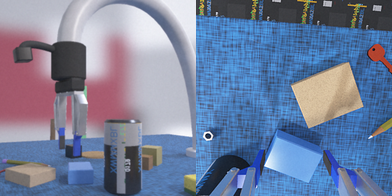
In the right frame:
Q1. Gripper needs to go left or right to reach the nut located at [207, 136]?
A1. Left!

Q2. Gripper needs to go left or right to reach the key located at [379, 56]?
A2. Right!

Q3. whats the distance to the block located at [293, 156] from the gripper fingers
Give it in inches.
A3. About 1.4 inches.

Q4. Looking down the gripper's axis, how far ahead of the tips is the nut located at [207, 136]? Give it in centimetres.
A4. I'd say 5.1 centimetres.

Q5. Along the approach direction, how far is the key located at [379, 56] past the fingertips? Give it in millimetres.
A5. 52 millimetres or so.

